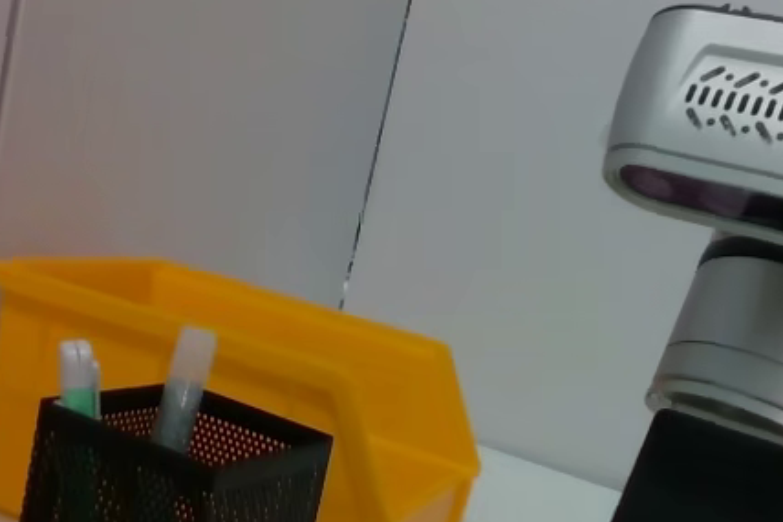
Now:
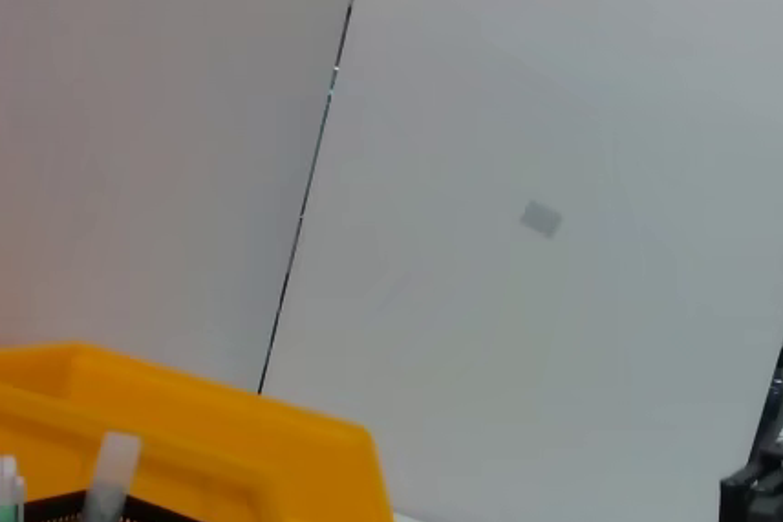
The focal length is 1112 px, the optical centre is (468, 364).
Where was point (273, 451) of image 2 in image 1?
[351, 365]
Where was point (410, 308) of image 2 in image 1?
[490, 235]
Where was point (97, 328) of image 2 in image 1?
[177, 249]
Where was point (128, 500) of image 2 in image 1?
[205, 395]
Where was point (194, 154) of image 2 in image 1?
[271, 74]
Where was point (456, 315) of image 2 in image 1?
[536, 242]
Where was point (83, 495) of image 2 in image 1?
[161, 388]
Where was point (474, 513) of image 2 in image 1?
[555, 444]
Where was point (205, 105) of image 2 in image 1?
[282, 22]
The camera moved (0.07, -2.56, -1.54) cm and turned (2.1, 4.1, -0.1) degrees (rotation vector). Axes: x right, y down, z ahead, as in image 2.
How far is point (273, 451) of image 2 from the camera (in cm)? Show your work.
Same point in image 1: (351, 365)
Lens distortion: small
With the camera's turn undone = (351, 365) rotated by (-2.1, -4.1, 0.1) degrees = (270, 406)
Shift in y = 406 − 451 = -45 px
Pixels from centre = 406 − 364 = 42 px
Depth = (focal length × move down − pixels from centre × move ahead) / shift = (1112 × (-2.56) − 42 × (-1.54)) / (-45) = (-2846.72 − (-64.68)) / (-45) = -2782.04 / (-45) = 61.8 cm
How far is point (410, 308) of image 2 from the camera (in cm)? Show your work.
Same point in image 1: (490, 235)
Lens distortion: small
With the camera's turn undone = (490, 235) rotated by (-2.1, -4.1, 0.1) degrees = (411, 276)
Shift in y = 276 − 308 = -32 px
Pixels from centre = 276 − 364 = -88 px
Depth = (focal length × move down − pixels from centre × move ahead) / shift = (1112 × (-2.56) − (-88) × (-1.54)) / (-32) = (-2846.72 − 135.52) / (-32) = -2982.24 / (-32) = 93.2 cm
